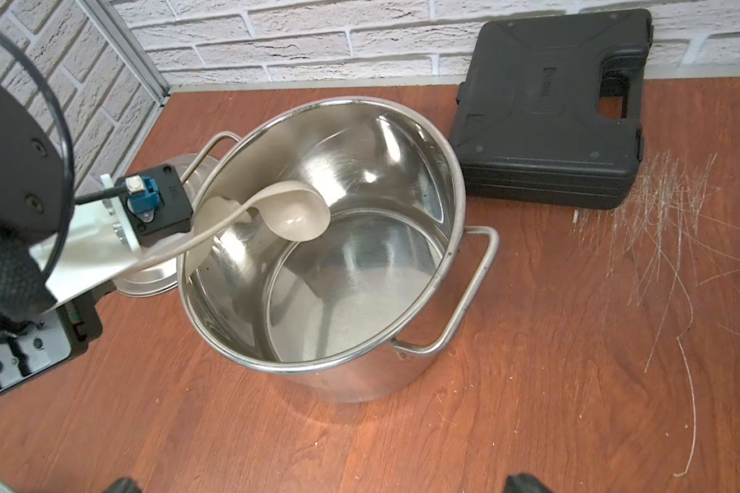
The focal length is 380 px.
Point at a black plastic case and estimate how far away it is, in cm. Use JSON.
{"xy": [537, 147], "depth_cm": 40.8}
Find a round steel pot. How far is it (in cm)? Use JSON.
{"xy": [304, 309], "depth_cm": 48.2}
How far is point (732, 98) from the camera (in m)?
0.430
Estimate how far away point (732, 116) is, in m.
0.422
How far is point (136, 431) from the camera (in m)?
0.488
